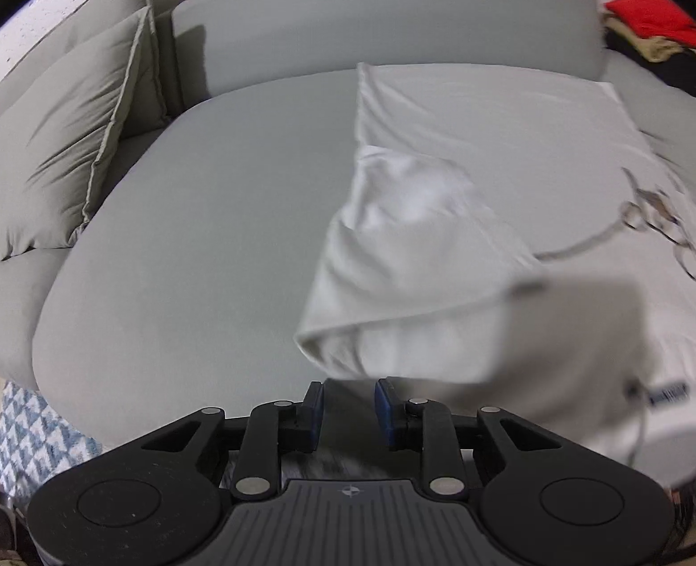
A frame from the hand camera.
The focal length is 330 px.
greater camera distance (the surface at (288, 68), the surface at (350, 458)): The surface at (288, 68).
greater camera distance (the surface at (501, 480), the surface at (228, 183)): The surface at (228, 183).
greater camera distance (the surface at (629, 363), the surface at (492, 454)): The surface at (629, 363).
the surface at (492, 454) ↔ the surface at (288, 68) distance: 65.5 centimetres.
the surface at (382, 209) depth estimate: 22.9 centimetres.
